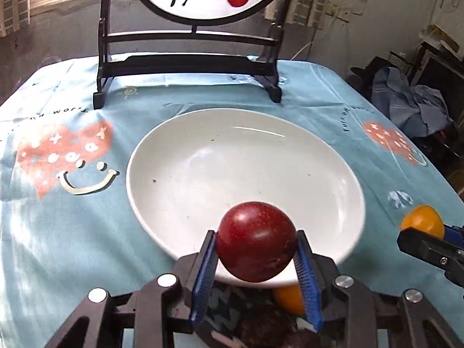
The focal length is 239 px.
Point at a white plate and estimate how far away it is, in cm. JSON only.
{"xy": [161, 146], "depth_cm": 26.3}
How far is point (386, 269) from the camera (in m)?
0.232
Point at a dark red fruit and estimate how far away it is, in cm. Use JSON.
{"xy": [257, 241], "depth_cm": 9.5}
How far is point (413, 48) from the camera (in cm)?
118.9
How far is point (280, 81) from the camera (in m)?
0.550
